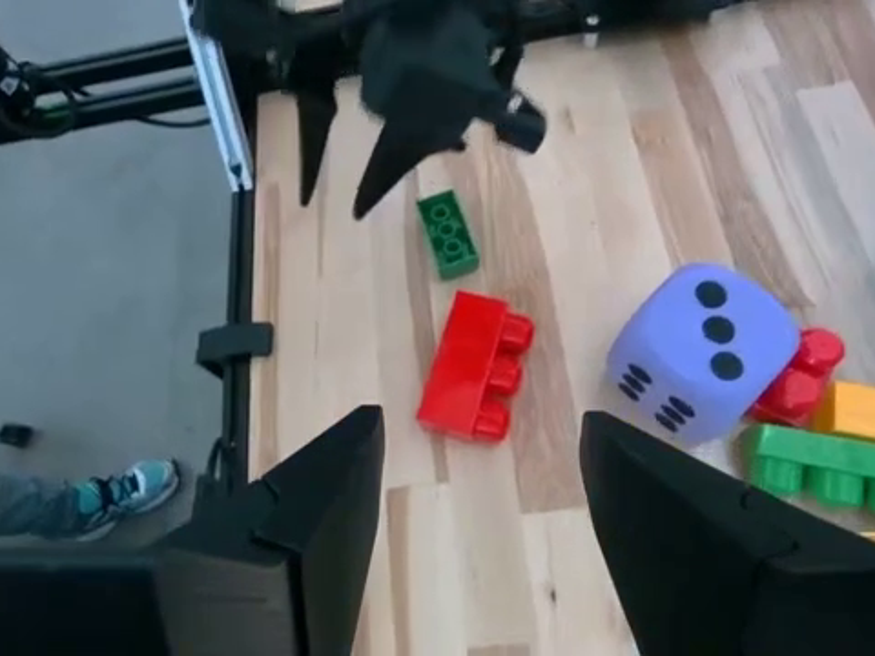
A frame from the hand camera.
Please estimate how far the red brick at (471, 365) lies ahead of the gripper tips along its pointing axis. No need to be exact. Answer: Something like 26 cm.
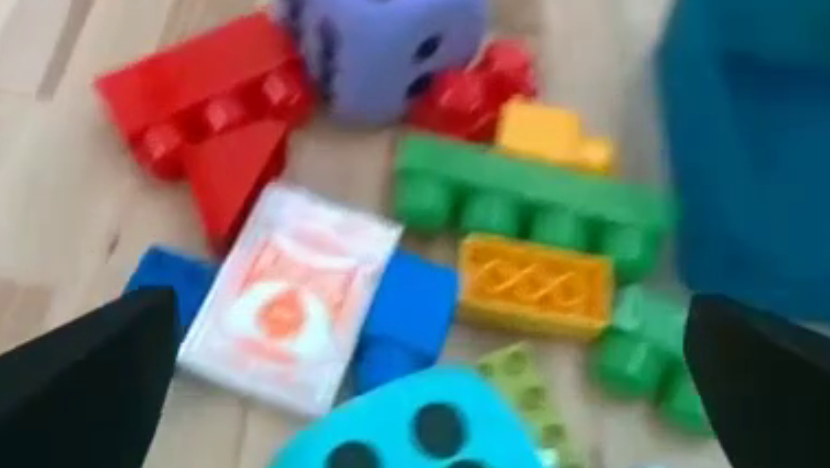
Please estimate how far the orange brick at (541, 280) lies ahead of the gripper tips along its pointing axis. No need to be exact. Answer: Something like 18 cm.
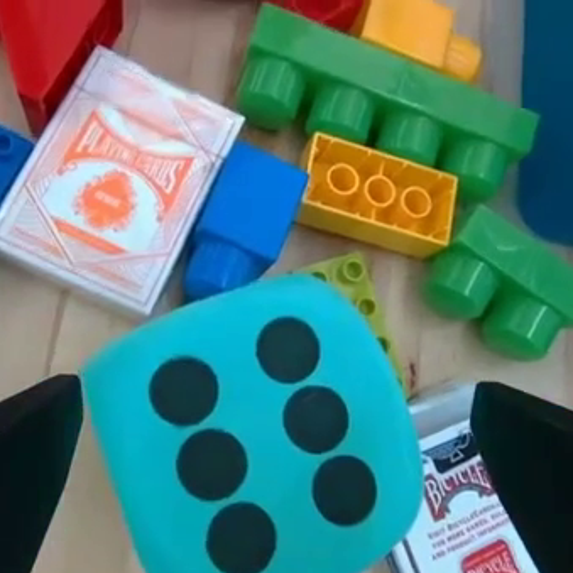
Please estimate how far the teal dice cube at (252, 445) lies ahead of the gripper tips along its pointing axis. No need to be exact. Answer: Something like 2 cm.
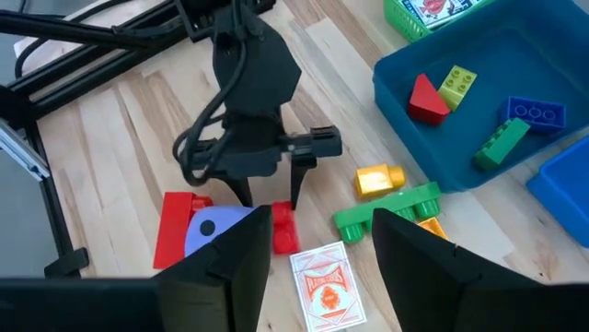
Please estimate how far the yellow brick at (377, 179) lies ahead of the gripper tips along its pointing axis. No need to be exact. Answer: Something like 24 cm.
